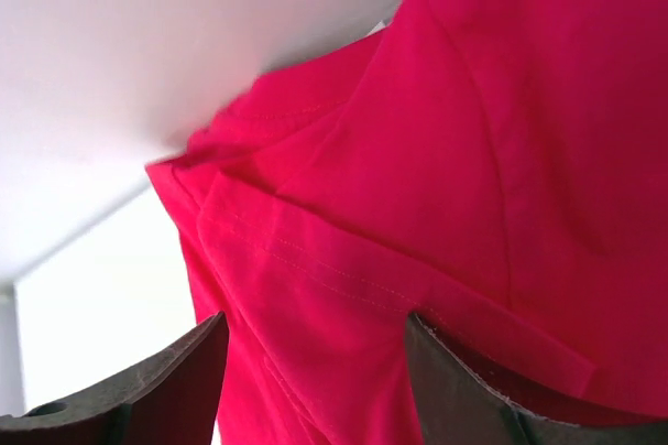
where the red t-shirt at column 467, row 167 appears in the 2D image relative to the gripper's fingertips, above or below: above
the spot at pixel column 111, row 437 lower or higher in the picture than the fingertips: lower
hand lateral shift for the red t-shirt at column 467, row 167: 4.9 cm to the right
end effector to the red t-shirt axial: 3.2 cm
